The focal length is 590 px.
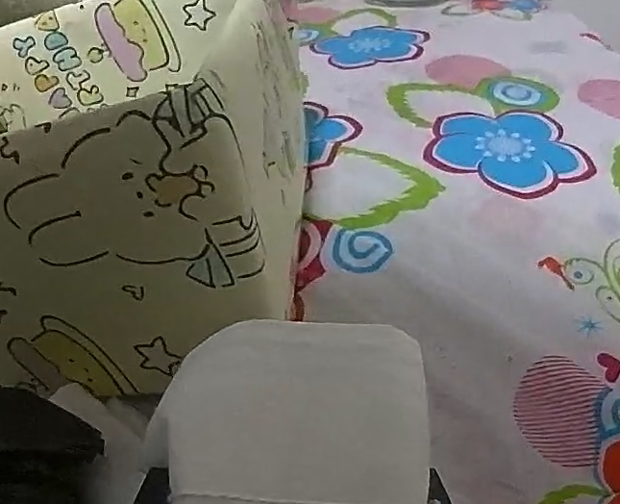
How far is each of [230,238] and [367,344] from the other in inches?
1.93

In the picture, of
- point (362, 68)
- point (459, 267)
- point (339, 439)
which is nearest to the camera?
point (339, 439)

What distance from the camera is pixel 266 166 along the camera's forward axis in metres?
0.159

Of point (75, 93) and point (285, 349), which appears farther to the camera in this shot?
point (75, 93)

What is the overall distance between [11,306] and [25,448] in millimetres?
44

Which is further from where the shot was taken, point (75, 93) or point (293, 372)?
point (75, 93)

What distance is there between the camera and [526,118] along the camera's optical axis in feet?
0.967

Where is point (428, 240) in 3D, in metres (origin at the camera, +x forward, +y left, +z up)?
(0.224, -0.045, 0.005)

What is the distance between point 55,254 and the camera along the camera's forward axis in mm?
138

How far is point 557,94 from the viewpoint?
1.036 ft

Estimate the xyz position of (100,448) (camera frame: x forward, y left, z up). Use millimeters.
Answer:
(136, 53, -48)

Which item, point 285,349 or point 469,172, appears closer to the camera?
point 285,349

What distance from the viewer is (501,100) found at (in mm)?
315

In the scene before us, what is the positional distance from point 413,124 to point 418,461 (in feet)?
0.768

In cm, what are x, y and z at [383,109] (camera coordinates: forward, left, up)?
(32.0, -4.0, 7.9)

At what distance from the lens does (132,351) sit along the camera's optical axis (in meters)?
0.162

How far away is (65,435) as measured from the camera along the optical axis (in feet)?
0.433

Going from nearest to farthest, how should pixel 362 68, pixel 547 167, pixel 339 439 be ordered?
pixel 339 439 → pixel 547 167 → pixel 362 68

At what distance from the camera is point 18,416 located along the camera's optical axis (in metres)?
0.130

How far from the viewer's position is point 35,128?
0.393ft

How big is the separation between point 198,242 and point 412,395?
0.065 meters

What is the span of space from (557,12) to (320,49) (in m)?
0.212

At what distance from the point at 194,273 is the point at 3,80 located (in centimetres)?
18.8
